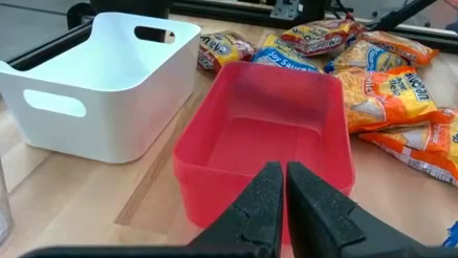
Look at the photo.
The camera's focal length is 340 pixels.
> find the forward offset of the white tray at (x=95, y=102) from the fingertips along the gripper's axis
approximately 16.3 cm
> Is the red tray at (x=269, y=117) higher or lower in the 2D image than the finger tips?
higher
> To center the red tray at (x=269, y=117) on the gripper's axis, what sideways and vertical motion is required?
right 0.8 cm, then down 8.2 cm
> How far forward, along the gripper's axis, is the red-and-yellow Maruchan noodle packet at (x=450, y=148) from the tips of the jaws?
approximately 20.4 cm
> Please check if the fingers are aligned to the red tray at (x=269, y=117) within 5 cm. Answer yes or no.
no
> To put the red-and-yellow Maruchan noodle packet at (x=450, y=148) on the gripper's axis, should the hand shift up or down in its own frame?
down
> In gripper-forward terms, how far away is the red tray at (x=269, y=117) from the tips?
approximately 28.0 cm
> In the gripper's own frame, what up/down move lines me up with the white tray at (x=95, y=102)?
down 2.7 cm
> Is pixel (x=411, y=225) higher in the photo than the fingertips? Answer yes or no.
no
